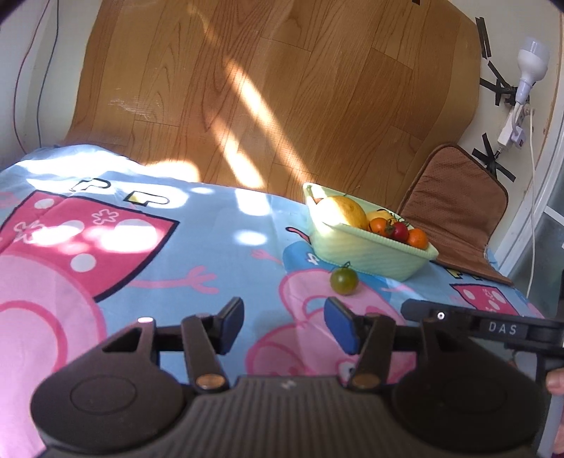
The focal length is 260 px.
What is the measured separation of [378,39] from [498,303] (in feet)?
1.715

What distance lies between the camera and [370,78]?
371 mm

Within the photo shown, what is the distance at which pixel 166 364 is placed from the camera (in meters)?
0.124

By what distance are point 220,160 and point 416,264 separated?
0.355 m

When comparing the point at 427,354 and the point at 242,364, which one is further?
the point at 242,364

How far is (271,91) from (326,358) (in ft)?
1.296

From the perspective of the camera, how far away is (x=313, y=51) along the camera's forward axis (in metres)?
0.348

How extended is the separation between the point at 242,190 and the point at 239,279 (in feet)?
0.723

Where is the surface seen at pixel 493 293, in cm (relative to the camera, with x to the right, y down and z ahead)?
(41.5, 10.4, 40.2)

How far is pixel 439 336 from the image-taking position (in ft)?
0.272

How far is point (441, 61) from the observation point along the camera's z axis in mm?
356

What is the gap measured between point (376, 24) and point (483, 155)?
0.409 meters

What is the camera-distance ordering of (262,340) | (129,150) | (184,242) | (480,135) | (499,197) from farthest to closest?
1. (499,197)
2. (480,135)
3. (129,150)
4. (184,242)
5. (262,340)

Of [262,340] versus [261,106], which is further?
[261,106]

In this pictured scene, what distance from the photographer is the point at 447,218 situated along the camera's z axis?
54.6 centimetres

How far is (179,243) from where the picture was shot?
235mm

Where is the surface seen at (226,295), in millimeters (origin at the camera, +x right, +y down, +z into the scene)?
(-47, 42, 198)

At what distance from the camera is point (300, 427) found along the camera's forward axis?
4.5 cm

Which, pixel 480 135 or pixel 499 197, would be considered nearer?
pixel 480 135

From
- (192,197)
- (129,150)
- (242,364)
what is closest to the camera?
(242,364)

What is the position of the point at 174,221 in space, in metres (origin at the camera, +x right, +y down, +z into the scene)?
(-0.123, -0.022, 0.266)

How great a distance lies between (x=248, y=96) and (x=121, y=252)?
0.326 metres

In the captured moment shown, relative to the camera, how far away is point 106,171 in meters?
0.304
